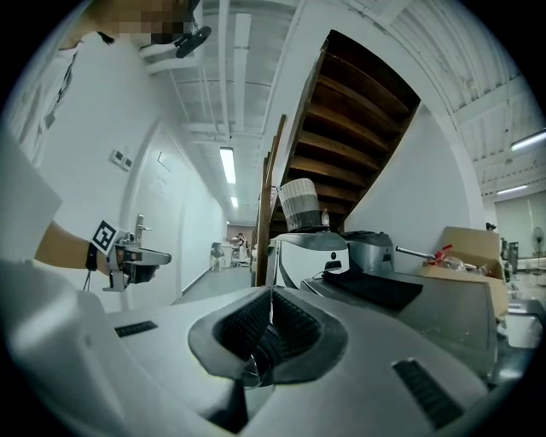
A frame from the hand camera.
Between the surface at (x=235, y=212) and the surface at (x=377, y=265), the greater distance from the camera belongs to the surface at (x=235, y=212).
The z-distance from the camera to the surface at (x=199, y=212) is 240.4 cm.
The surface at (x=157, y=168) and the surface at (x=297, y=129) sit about 145.0 cm from each other.
